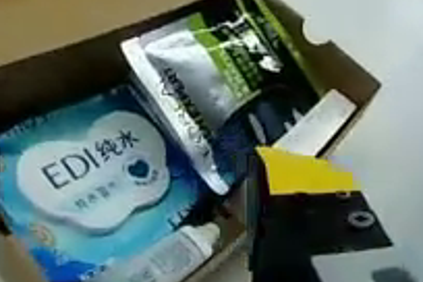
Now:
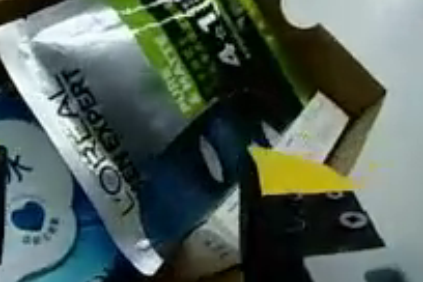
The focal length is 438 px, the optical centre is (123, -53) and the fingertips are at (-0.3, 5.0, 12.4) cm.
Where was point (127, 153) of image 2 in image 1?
[203, 120]
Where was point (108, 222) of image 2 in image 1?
[195, 162]
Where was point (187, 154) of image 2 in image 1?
[242, 124]
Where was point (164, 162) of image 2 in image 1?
[227, 128]
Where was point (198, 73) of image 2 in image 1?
[246, 73]
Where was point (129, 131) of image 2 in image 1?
[204, 106]
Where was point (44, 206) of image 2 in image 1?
[148, 162]
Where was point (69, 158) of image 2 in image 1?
[168, 123]
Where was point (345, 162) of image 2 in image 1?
[348, 129]
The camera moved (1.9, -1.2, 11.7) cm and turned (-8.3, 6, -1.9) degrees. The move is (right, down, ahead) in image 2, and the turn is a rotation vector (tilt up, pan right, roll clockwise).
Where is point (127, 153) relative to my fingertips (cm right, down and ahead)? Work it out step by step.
Same point in image 1: (203, 120)
Lens distortion: significant, but it mostly cancels in the depth
Corrected for the turn = (203, 120) rotated by (8.3, -6, 1.9) degrees = (149, 50)
Disparity in y = 50 − 153 = -103 px
Pixels from centre = 50 − (-53) = 103 px
Depth = (focal length × move down − pixels from centre × move ahead) / disparity = (438 × (-1.2) − 103 × 11.7) / (-103) = (-525.6 − 1205.1) / (-103) = -1730.7 / (-103) = 16.8 cm
Right of the camera ≈ 0.1 cm
Down from the camera ≈ 8.6 cm
From the fingertips = (right, down, depth) − fingertips = (0.1, 8.6, 16.8) − (-0.3, 5.0, 12.4) = (0.4, 3.6, 4.4) cm
Between the fingers? no
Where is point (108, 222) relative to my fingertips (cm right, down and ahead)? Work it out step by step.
Same point in image 1: (195, 162)
Lens distortion: too large to triangulate
Estimated depth ≈ 14.5 cm
Right of the camera ≈ -0.6 cm
Down from the camera ≈ 10.6 cm
From the fingertips = (right, down, depth) − fingertips = (-0.6, 10.6, 14.5) − (-0.3, 5.0, 12.4) = (-0.3, 5.6, 2.1) cm
Between the fingers? no
